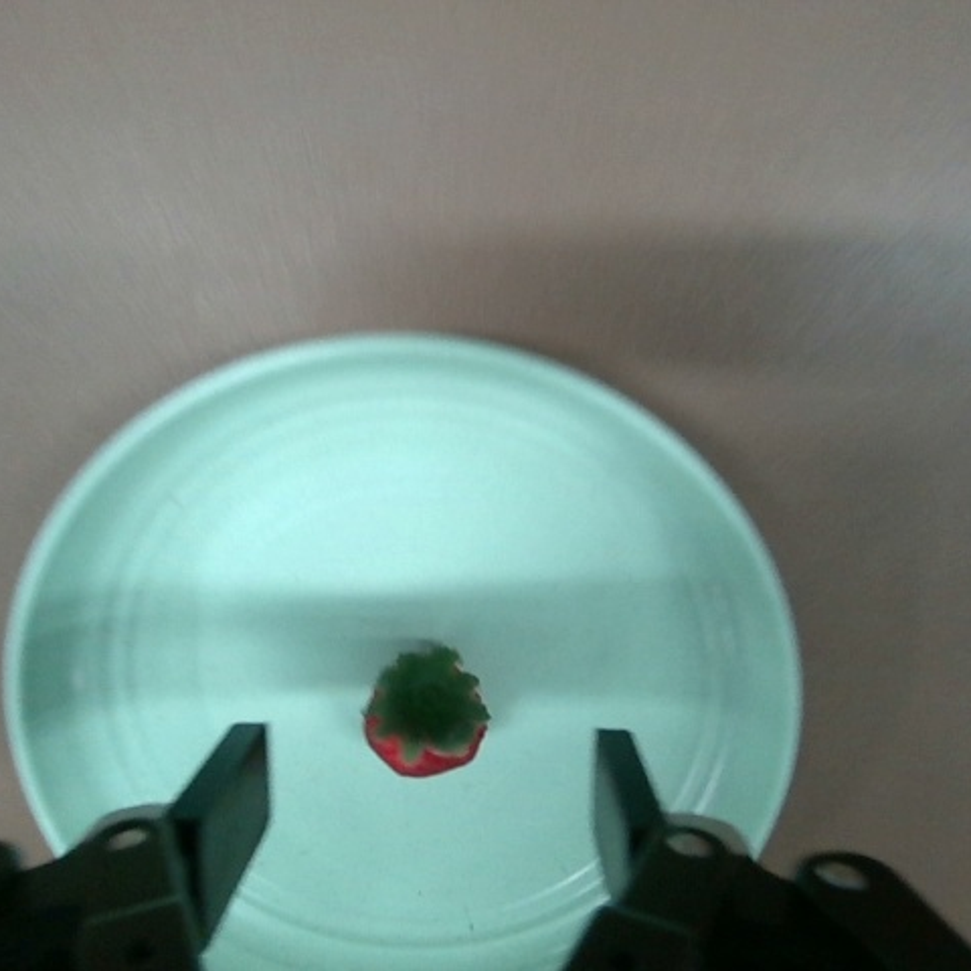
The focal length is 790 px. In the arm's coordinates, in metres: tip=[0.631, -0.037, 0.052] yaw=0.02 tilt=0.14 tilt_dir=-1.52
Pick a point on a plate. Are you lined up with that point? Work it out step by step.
Plate: at (193, 526)
Spot straight below the gripper: (437, 716)
Gap right in the picture ≈ -0.063 m
Gap up in the picture ≈ 0.044 m
Picture right, in the arm's axes = (cos(yaw), sin(yaw)) = (cos(0.02), sin(0.02)) = (1.000, 0.020)
Picture up, in the arm's axes = (-sin(yaw), cos(yaw)) = (-0.020, 1.000)
Move = gap right × picture right + gap up × picture up = -0.063 × (1.000, 0.020) + 0.044 × (-0.020, 1.000) = (-0.064, 0.043) m
New position = tip + move = (0.631, -0.037) + (-0.064, 0.043) = (0.567, 0.006) m
Distance to move = √((-0.064)² + 0.043²) = 0.077 m
Lined up (within 0.02 m)? 0.077 ≥ 0.02, so no
